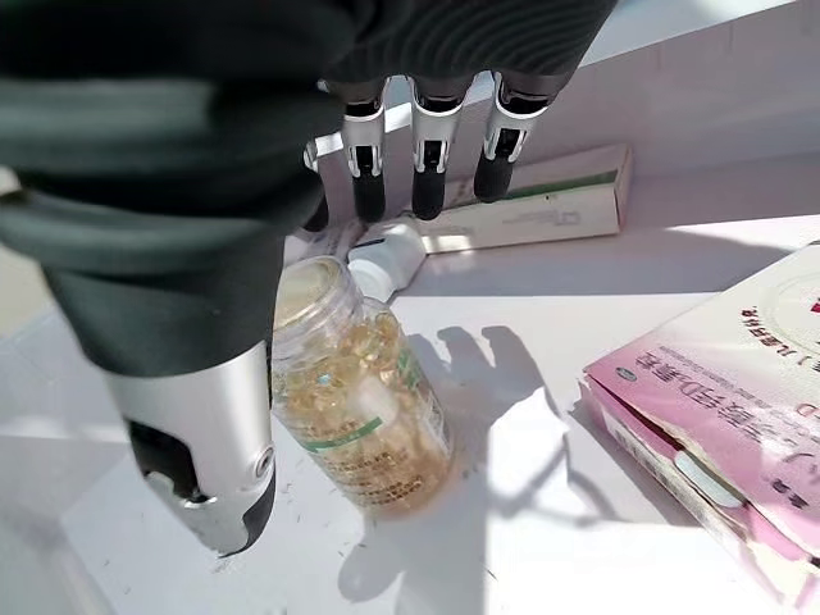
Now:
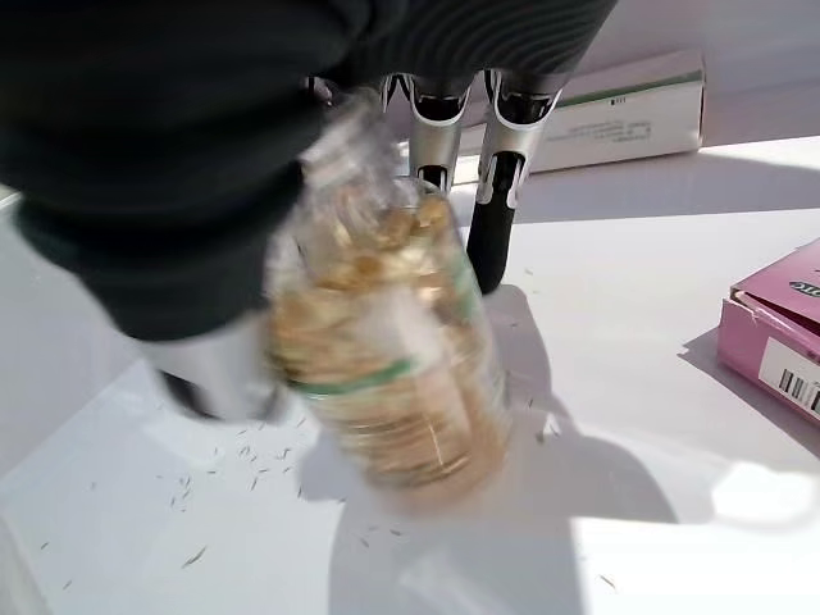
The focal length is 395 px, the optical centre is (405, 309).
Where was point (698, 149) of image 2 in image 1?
[620, 232]
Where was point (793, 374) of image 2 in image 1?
[619, 433]
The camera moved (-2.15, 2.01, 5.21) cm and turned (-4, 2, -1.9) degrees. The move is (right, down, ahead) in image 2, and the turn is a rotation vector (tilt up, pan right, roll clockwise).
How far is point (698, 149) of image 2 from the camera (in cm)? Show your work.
In image 1: (620, 232)
Lens distortion: small
Without the rotation = (620, 232) rotated by (4, -2, 1.9) degrees = (608, 212)
Disparity in x = 608 - 698 = -90 px
Pixels from centre = 608 - 405 = 203 px
Depth = (focal length × move right - pixels from centre × move ahead) / disparity = (395 × (-2.15) - 203 × 5.21) / (-90) = (-849.25 - 1057.63) / (-90) = -1906.88 / (-90) = 21.2 cm
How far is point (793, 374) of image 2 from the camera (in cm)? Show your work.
In image 1: (619, 433)
Lens distortion: small
Without the rotation = (619, 433) rotated by (4, -2, 1.9) degrees = (594, 408)
Disparity in x = 594 - 793 = -199 px
Pixels from centre = 594 - 405 = 189 px
Depth = (focal length × move right - pixels from centre × move ahead) / disparity = (395 × (-2.15) - 189 × 5.21) / (-199) = (-849.25 - 984.69) / (-199) = -1833.94 / (-199) = 9.2 cm
